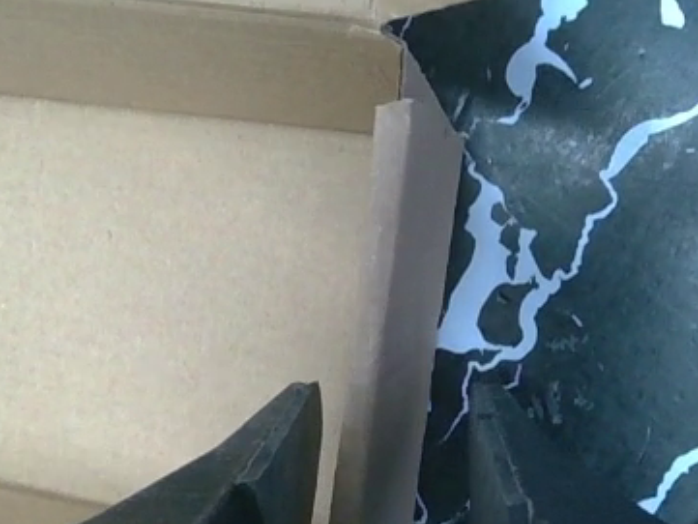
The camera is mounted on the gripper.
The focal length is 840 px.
Which object lies further away from the lens, the box seen at (405, 314) or point (540, 480)? Answer: The box seen at (405, 314).
